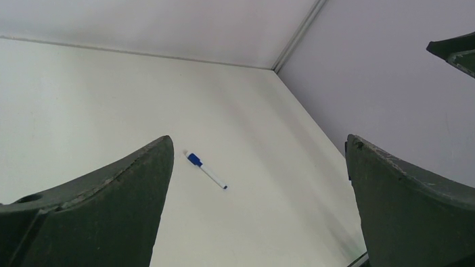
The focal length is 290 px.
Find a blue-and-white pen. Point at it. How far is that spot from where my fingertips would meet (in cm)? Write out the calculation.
Where the fingertips would meet: at (259, 140), depth ≈ 14.9 cm
Blue-and-white pen: at (190, 155), depth ≈ 62.0 cm
Forward = object depth - fingertip depth = 62.0 - 14.9 = 47.1 cm
Right of the fingertips ≈ -15.2 cm
Down from the fingertips ≈ 8.8 cm
Straight-line distance = √(forward² + right² + down²) = √(47.1² + (-15.2)² + 8.8²) = 50.3 cm
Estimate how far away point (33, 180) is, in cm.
43.5
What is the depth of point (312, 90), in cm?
110.5
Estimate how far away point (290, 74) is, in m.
1.179
